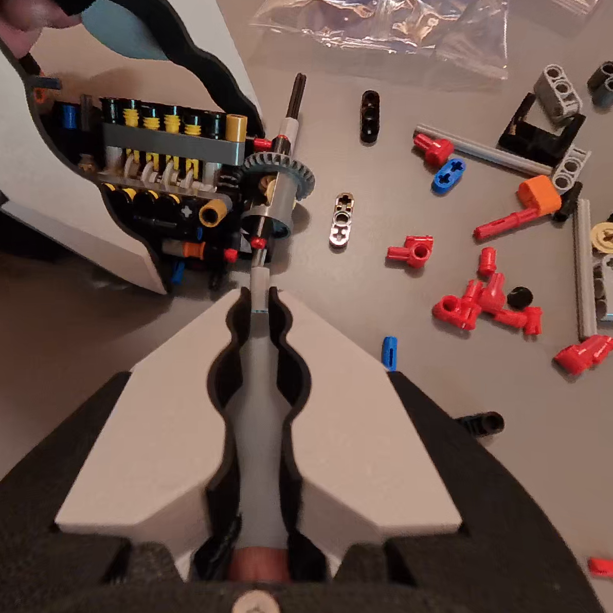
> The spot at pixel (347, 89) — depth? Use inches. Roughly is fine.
8 inches
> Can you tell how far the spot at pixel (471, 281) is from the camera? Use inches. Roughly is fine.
6 inches
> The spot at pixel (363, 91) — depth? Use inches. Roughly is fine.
8 inches
